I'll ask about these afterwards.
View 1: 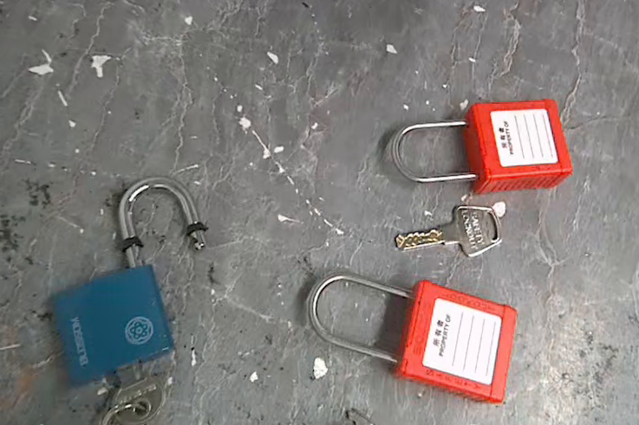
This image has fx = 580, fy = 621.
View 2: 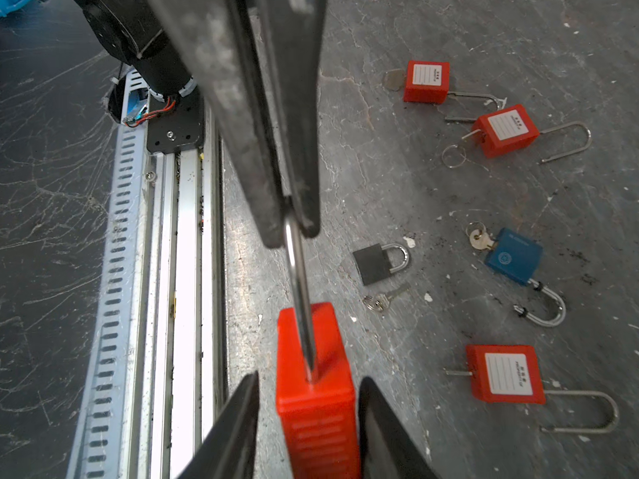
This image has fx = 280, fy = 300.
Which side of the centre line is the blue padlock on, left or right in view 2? right
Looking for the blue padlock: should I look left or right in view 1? left
